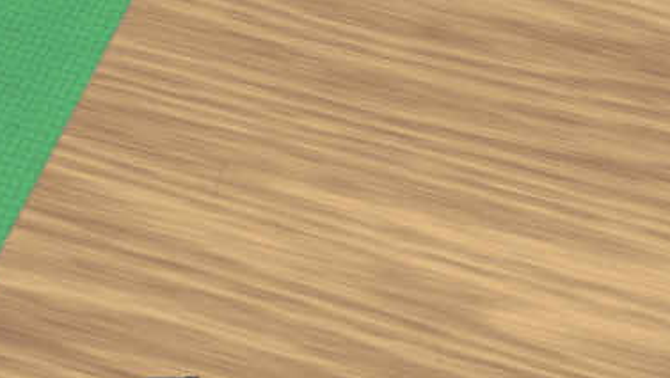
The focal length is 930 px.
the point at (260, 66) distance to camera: 0.30 meters
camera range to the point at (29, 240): 0.28 meters
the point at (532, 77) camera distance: 0.29 meters
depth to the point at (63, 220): 0.28 meters
